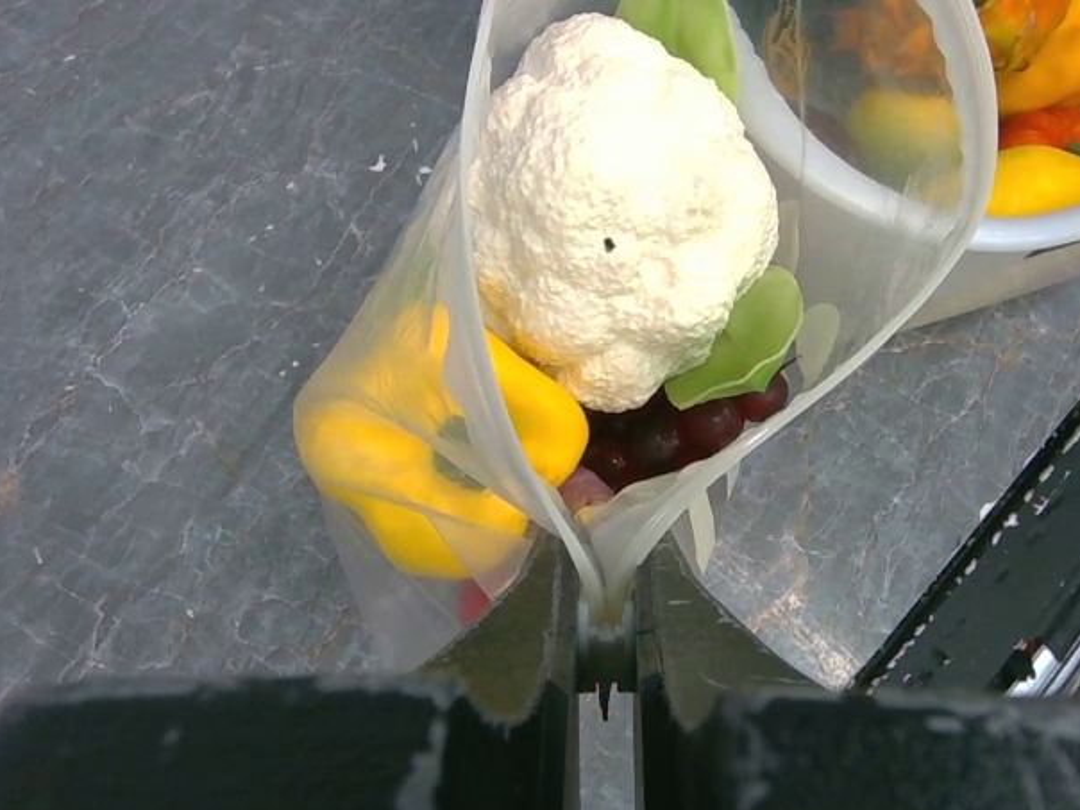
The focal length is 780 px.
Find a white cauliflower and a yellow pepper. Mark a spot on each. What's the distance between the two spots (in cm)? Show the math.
White cauliflower: pixel (621, 183), depth ~ 20.3 cm
Yellow pepper: pixel (372, 469), depth ~ 18.7 cm
Difference in the image plane ~ 9.6 cm
Depth difference = 20.3 - 18.7 = 1.6 cm
Total distance = sqrt(difference in the image plane**2 + depth difference**2) = sqrt(9.6**2 + 1.6**2) = 9.7 cm
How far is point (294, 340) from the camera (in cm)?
37.3
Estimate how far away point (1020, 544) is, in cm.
37.4
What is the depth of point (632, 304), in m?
0.21
